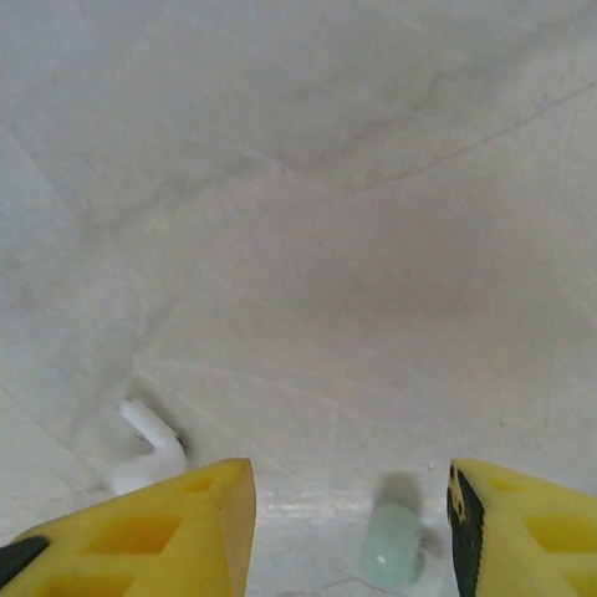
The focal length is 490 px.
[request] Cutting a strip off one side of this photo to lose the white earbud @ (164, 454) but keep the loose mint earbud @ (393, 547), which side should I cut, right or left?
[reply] Left
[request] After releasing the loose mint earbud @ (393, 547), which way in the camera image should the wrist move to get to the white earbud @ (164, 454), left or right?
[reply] Left
